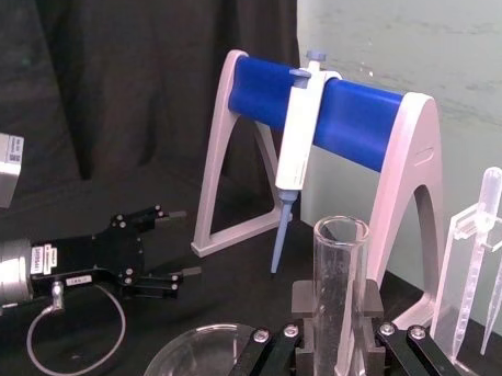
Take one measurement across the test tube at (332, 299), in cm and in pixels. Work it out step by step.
Actual size: about 1.6 cm
Edge pixels: (314, 299), (363, 300)
Size in pixels = sqrt((363 - 314)^2 + (300 - 299)^2) = 49 px
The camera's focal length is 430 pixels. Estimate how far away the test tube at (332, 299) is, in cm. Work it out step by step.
Distance = focal length * actual size / size in pixels = 430 * 1.6 / 49 = 14.0 cm
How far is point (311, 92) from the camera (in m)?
0.409
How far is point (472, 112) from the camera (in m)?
0.742
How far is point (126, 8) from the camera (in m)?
0.760
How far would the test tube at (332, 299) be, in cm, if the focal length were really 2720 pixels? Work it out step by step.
Distance = focal length * actual size / size in pixels = 2720 * 1.6 / 49 = 88.8 cm
